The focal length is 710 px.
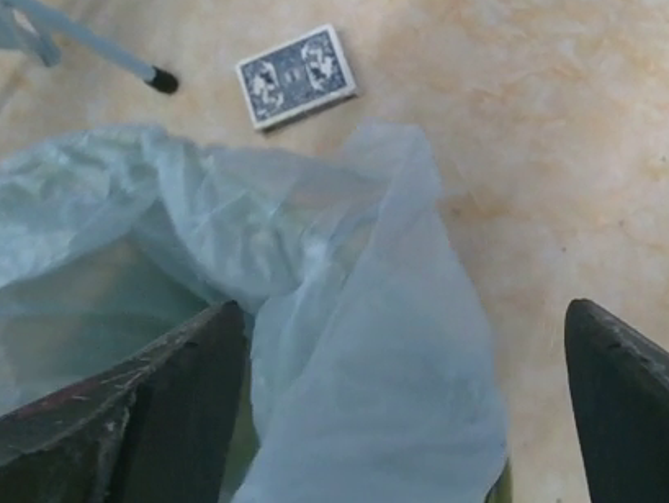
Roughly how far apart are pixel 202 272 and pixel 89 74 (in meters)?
0.446

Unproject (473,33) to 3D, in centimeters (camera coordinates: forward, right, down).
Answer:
(56.6, 11.5, -17.9)

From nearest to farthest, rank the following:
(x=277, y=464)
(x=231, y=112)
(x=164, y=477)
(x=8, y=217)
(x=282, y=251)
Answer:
(x=164, y=477)
(x=277, y=464)
(x=282, y=251)
(x=8, y=217)
(x=231, y=112)

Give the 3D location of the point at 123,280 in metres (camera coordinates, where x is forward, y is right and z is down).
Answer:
(0.314, -0.088, 0.012)

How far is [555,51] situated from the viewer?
544 mm

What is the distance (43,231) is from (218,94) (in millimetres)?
363

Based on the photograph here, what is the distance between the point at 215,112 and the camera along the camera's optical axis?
618 mm

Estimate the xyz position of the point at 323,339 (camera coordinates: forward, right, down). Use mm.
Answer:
(214, -3, 26)

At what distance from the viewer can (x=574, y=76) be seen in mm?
536

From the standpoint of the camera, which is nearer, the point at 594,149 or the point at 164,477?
the point at 164,477

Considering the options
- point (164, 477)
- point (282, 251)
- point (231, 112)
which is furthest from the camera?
point (231, 112)

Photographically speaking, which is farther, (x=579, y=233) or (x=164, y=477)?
(x=579, y=233)

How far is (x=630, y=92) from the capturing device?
20.53 inches

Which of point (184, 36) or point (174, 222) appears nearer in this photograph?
point (174, 222)

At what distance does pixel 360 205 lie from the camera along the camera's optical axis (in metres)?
0.250

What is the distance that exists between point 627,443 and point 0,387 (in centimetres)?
23.9

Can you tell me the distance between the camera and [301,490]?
7.50 inches

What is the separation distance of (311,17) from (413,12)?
0.292 ft

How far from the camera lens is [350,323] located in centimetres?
21.7

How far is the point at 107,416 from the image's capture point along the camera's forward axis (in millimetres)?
89

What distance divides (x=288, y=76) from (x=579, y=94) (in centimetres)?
23.6

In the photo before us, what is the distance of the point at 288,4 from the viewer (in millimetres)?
617

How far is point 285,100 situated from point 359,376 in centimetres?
40.6
